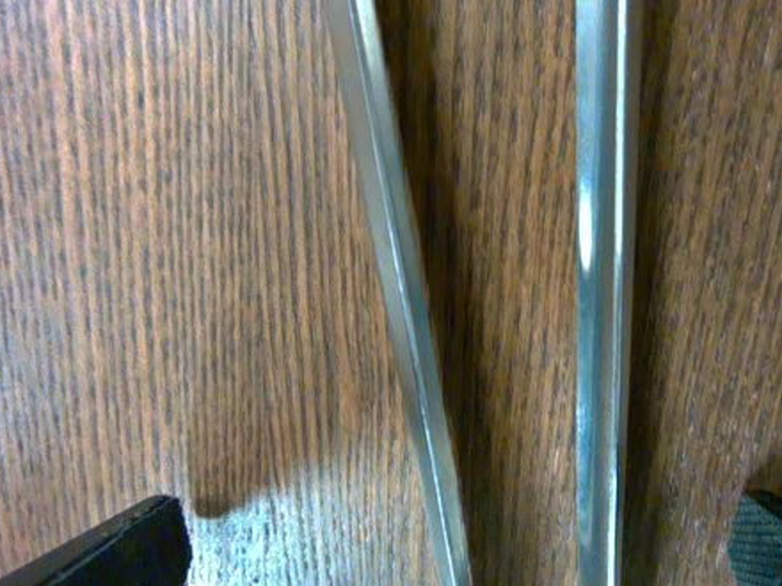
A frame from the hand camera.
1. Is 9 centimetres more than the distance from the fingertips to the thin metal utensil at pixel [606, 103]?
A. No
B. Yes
B. Yes
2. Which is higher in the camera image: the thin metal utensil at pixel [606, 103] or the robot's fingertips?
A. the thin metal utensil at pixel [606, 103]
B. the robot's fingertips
A. the thin metal utensil at pixel [606, 103]
